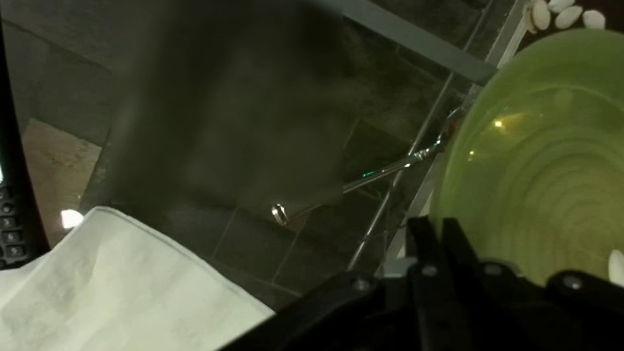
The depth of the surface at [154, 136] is 112.6 centimetres.
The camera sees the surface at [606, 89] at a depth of 19.7 centimetres.
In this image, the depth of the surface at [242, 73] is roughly 109.2 centimetres.
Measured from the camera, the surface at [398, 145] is 116.2 centimetres away.
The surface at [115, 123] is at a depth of 111.4 centimetres.
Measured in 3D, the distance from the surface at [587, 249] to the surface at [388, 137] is 97.0 centimetres.
